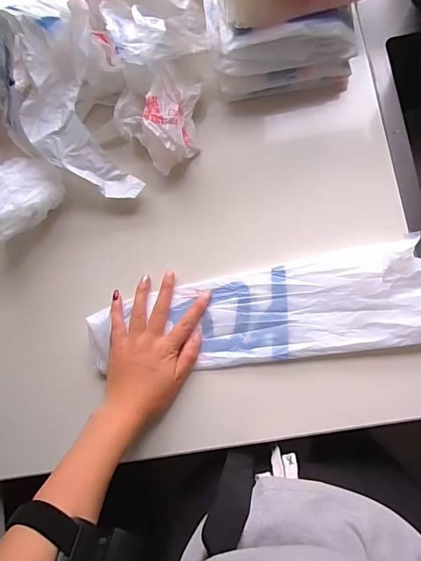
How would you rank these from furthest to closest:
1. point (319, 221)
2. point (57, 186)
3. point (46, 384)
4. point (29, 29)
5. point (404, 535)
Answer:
1. point (46, 384)
2. point (319, 221)
3. point (57, 186)
4. point (29, 29)
5. point (404, 535)

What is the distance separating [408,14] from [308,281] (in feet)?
1.256

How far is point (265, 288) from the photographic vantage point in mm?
477

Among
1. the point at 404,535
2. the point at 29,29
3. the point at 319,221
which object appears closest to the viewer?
the point at 404,535

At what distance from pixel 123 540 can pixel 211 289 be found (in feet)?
0.871

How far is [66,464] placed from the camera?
38.5 cm

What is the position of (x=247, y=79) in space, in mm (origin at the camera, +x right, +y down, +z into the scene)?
(47, -248, 499)

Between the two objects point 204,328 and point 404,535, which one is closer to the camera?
point 404,535

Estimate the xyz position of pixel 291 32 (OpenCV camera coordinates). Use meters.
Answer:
(0.091, -0.275, 0.444)

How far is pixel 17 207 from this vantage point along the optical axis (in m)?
0.482

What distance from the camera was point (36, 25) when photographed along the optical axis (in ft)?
1.489

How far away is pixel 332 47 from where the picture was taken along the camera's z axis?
461mm

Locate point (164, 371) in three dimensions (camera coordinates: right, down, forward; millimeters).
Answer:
(-51, 103, 464)

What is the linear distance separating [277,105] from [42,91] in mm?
289

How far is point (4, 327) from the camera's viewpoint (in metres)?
0.610

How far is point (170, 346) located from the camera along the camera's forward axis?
480 millimetres

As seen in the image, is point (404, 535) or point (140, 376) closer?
point (404, 535)

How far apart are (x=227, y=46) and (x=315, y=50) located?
0.105 metres

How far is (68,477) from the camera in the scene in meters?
0.370

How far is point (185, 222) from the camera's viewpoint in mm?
553

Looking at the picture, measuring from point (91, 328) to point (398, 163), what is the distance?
1.373 ft

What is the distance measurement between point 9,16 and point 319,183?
42.4 cm
